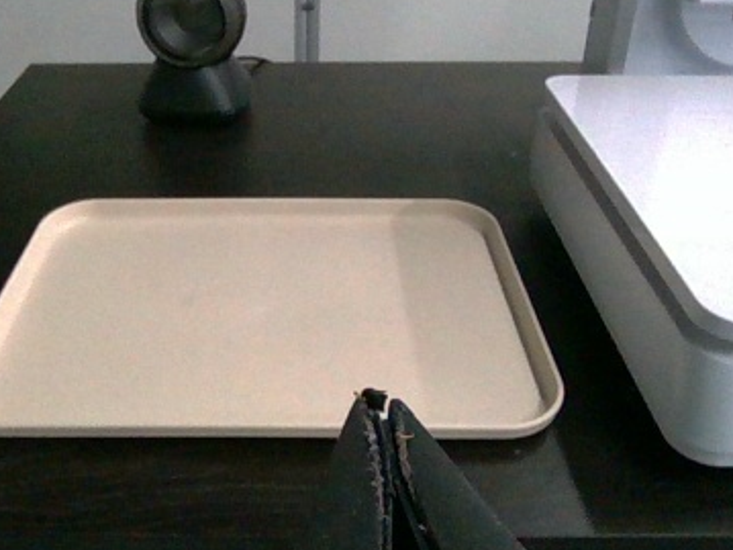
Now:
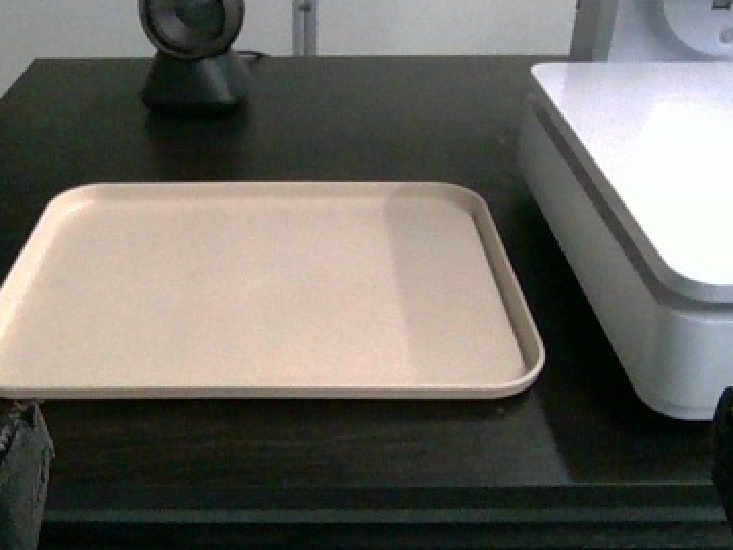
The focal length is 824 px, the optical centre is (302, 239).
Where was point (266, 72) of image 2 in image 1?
[268, 79]
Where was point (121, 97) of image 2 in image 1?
[119, 104]
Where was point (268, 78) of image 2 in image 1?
[270, 85]
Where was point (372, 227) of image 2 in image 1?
[379, 249]
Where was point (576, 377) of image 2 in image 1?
[597, 415]
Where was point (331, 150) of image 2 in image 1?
[336, 163]
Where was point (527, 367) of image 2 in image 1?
[545, 404]
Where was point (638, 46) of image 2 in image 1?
[656, 57]
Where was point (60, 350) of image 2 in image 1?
[50, 382]
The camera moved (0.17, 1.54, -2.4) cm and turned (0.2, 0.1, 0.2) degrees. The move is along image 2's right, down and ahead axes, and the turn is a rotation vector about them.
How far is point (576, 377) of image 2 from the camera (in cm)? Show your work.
Match in image 1: (597, 415)
Lens distortion: small
With the camera's turn undone = (597, 415) rotated by (-0.2, -0.1, -0.2) degrees = (596, 417)
Shift in y = 417 − 377 = 40 px
Pixels from centre = 417 − 239 = 178 px
Depth = (focal length × move down − pixels from centre × move ahead) / shift = (824 × 1.54 − 178 × (-2.4)) / 40 = (1268.96 − (-427.2)) / 40 = 1696.16 / 40 = 42.4 cm
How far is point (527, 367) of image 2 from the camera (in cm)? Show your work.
Match in image 1: (545, 404)
Lens distortion: small
With the camera's turn undone = (545, 404) rotated by (-0.2, -0.1, -0.2) degrees = (544, 406)
Shift in y = 406 − 367 = 39 px
Pixels from centre = 406 − 239 = 167 px
Depth = (focal length × move down − pixels from centre × move ahead) / shift = (824 × 1.54 − 167 × (-2.4)) / 39 = (1268.96 − (-400.8)) / 39 = 1669.76 / 39 = 42.8 cm
